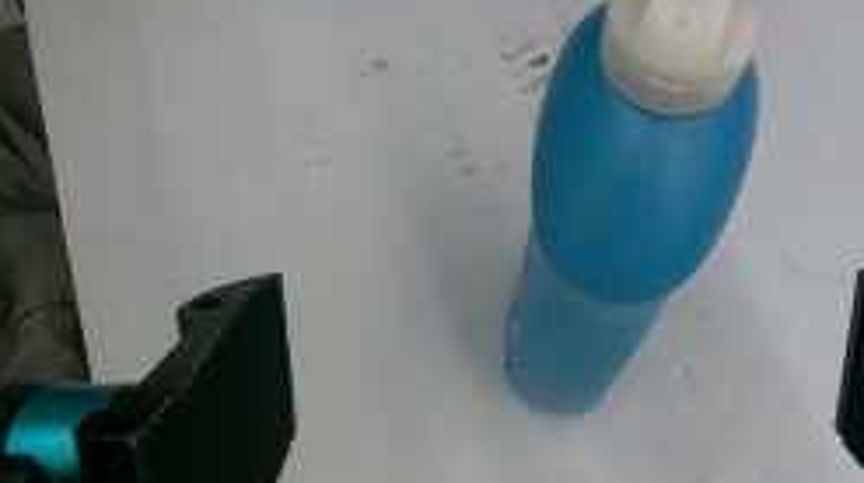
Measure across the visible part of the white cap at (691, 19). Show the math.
Actual size ≈ 3.1 cm
Edge pixels: (606, 19), (757, 19)
Size in the image = 757 - 606 = 151 px
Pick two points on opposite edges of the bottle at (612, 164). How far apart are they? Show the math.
Actual size ≈ 4.9 cm
Edge pixels: (537, 152), (741, 186)
Size in the image = √((741 - 537)² + (186 - 152)²) = 207 px
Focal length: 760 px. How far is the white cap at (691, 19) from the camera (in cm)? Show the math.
Distance = focal length · actual size / size in the image = 760 · 3.1 / 151 = 15.6 cm
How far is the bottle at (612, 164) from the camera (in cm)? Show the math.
Distance = focal length · actual size / size in the image = 760 · 4.9 / 207 = 18.0 cm
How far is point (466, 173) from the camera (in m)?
0.359
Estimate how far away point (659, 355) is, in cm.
32.7
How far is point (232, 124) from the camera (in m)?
0.368
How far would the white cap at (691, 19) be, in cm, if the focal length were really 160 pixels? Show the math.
Distance = focal length · actual size / size in the image = 160 · 3.1 / 151 = 3.3 cm
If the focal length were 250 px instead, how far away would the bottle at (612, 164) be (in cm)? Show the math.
Distance = focal length · actual size / size in the image = 250 · 4.9 / 207 = 5.9 cm
